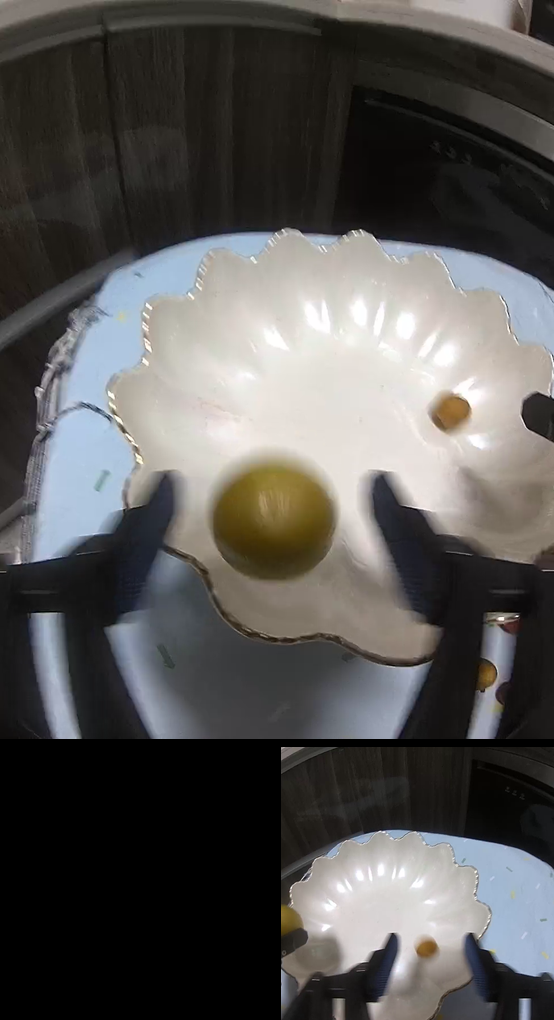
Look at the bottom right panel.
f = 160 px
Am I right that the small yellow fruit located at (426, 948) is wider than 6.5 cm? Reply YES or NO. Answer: NO.
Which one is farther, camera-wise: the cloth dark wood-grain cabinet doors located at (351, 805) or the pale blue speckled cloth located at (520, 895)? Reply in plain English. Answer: The cloth dark wood-grain cabinet doors, I'd say.
